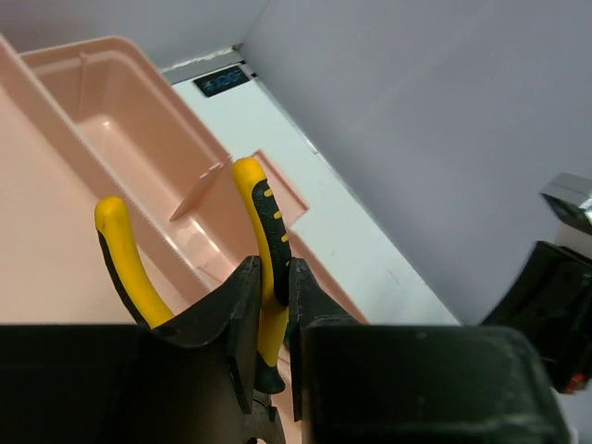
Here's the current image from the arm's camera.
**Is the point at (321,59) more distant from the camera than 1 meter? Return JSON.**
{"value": false}

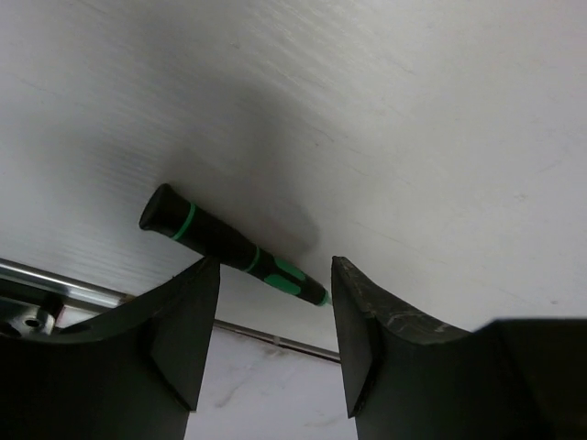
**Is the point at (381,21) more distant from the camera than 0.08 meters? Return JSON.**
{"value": true}

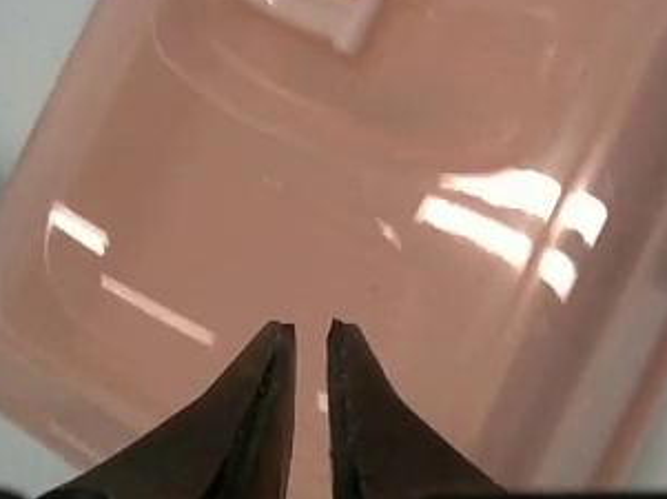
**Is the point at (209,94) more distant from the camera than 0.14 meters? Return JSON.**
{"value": true}

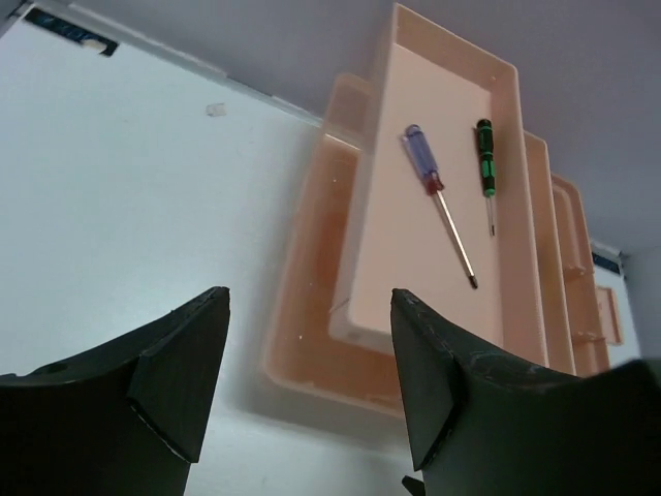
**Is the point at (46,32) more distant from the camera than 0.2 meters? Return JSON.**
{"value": true}

